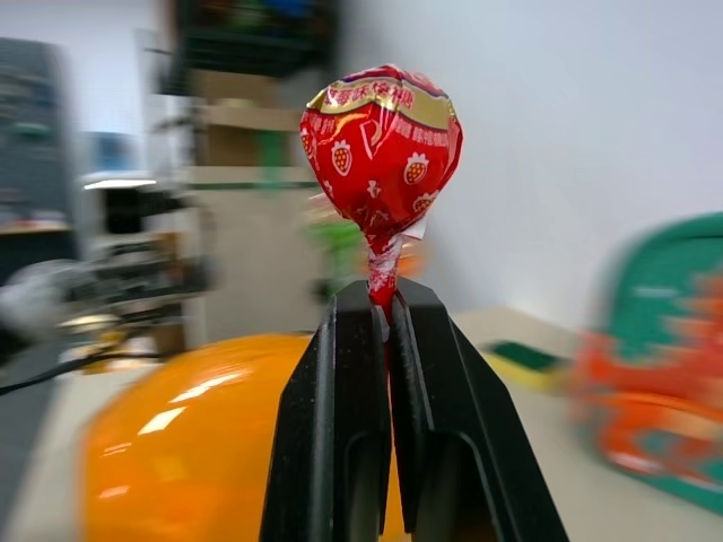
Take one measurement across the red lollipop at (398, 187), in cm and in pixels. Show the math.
True size ≈ 2.6 cm
Edge pixels: (339, 214), (459, 160)
Apparent size = √((459 − 339)² + (214 − 160)²) = 132 px
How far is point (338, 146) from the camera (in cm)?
8.4
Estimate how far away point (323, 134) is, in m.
0.086
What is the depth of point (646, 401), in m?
0.401
